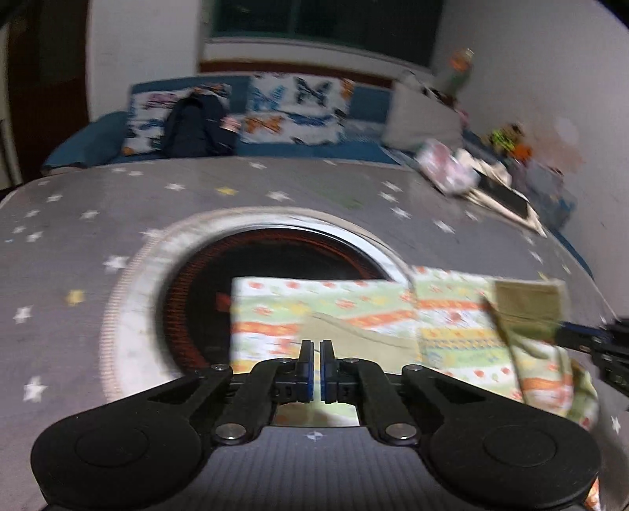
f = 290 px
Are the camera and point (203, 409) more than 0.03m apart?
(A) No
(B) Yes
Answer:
(B) Yes
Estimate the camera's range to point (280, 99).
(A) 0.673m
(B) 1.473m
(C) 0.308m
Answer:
(B) 1.473m
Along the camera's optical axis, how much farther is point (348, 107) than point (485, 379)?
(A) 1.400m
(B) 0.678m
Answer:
(A) 1.400m
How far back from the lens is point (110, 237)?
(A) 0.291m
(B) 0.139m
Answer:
(A) 0.291m
